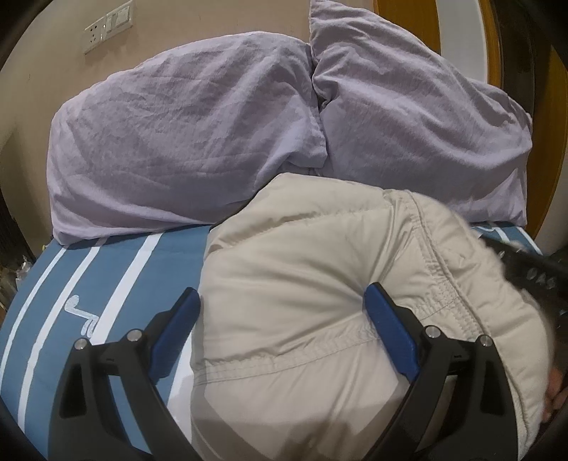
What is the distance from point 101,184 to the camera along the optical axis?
10.33 inches

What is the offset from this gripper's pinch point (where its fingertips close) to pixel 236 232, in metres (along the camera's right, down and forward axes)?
(-0.028, -0.034, 0.001)

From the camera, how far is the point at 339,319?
4.06 inches

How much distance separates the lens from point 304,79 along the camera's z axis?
10.71 inches

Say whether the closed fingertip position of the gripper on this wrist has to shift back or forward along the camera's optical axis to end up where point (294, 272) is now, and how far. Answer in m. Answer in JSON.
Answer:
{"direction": "back", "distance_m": 0.023}

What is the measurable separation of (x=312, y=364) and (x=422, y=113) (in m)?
0.32

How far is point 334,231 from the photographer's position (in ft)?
0.40

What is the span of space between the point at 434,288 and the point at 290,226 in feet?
0.30

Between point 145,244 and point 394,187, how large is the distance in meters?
0.39

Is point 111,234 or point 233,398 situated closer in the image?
point 233,398

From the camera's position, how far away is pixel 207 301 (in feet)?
0.36

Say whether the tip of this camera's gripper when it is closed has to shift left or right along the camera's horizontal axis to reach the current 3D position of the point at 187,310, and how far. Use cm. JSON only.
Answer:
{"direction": "left", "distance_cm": 4.6}

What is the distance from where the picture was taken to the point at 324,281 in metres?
0.11

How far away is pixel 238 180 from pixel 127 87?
248 mm

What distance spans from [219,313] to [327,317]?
0.05 metres

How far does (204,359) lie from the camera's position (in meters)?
0.09

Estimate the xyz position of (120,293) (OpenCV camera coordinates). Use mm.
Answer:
(-212, 81, 217)

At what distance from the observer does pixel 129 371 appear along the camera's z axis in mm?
45

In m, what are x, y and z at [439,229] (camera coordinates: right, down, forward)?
(0.104, -0.001, 0.119)

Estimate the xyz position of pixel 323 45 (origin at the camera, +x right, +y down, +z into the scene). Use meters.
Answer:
(0.063, -0.291, 0.245)

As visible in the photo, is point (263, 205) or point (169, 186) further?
point (169, 186)

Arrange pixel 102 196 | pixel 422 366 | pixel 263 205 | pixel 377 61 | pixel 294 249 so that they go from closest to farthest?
pixel 422 366
pixel 294 249
pixel 263 205
pixel 377 61
pixel 102 196

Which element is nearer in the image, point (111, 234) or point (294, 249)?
point (294, 249)

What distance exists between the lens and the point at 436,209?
129 mm

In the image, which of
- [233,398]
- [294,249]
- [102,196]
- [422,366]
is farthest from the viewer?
[102,196]

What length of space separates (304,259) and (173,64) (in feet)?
1.09

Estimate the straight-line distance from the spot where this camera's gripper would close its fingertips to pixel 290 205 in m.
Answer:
0.05
